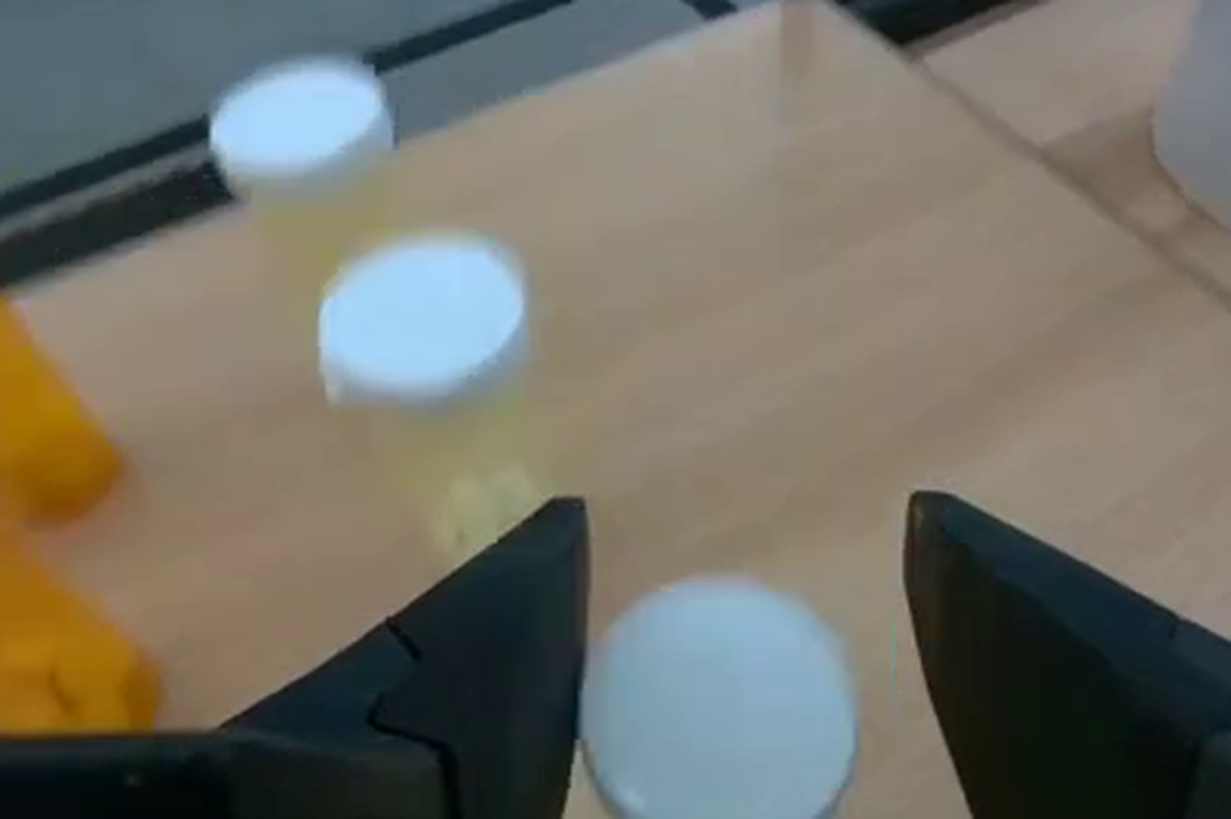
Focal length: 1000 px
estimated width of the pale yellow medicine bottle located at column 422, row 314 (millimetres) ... 22
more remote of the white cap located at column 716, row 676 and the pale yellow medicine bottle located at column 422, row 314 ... pale yellow medicine bottle
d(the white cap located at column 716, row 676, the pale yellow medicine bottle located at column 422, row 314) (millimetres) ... 59
